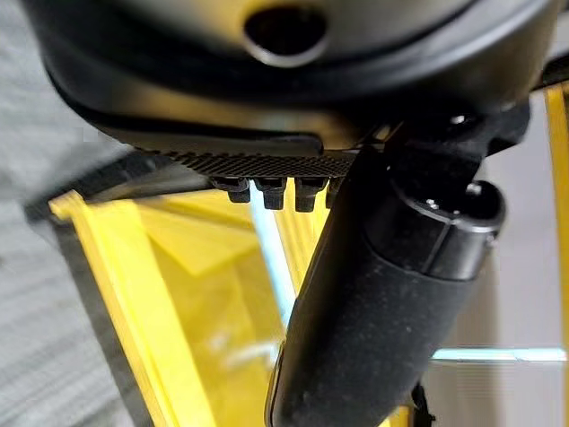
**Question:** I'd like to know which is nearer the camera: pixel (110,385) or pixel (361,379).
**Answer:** pixel (361,379)

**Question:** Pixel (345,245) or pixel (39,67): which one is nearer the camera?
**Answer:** pixel (345,245)

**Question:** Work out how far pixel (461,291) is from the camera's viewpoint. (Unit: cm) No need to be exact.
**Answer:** 7cm

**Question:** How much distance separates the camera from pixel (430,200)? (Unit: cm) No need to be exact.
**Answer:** 6cm

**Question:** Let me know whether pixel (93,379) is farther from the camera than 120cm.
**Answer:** no

